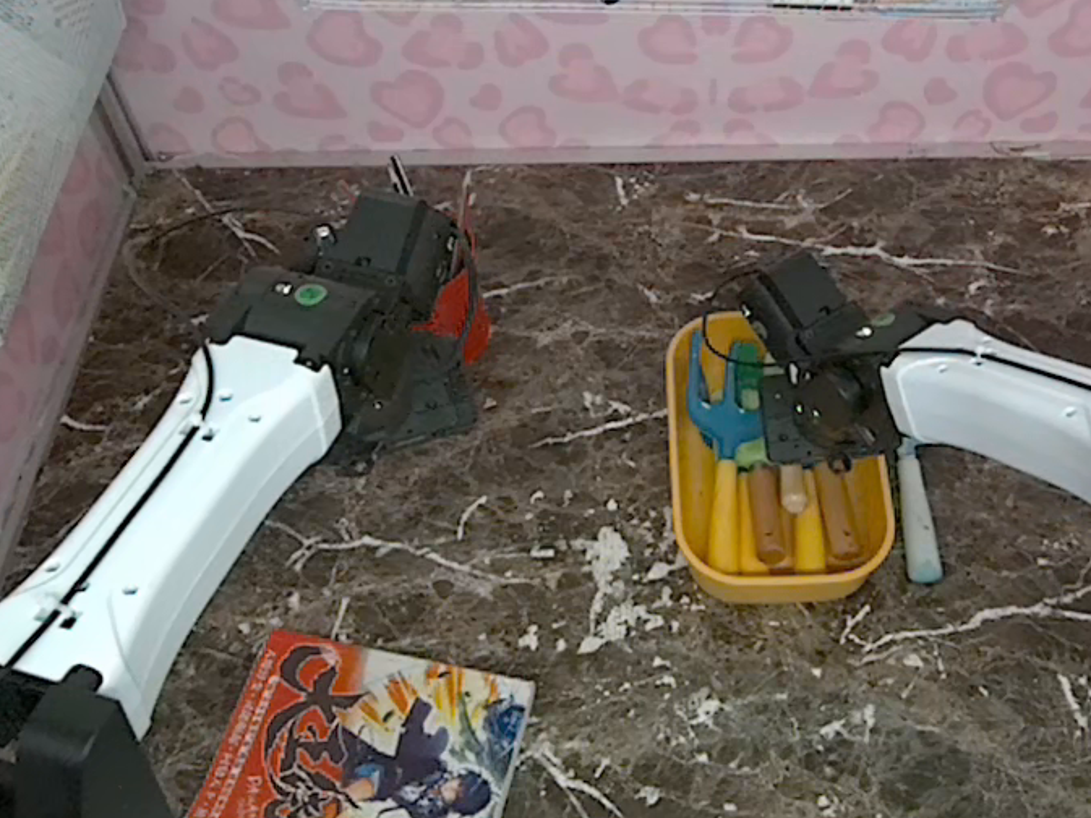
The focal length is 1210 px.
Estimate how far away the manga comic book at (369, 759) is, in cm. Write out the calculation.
True size ≈ 21.0 cm
Edges: (226, 726), (512, 792)
Size in the image = √((512 - 226)² + (792 - 726)²) = 294 px
Distance from the camera = focal length × true size / size in the image = 1210 × 21.0 / 294 = 86.4 cm
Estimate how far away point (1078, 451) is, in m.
0.590
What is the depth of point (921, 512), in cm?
96.0
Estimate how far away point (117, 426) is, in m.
1.039
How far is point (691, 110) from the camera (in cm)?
123.9
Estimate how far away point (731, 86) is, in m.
1.217
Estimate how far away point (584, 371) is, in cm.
107.6
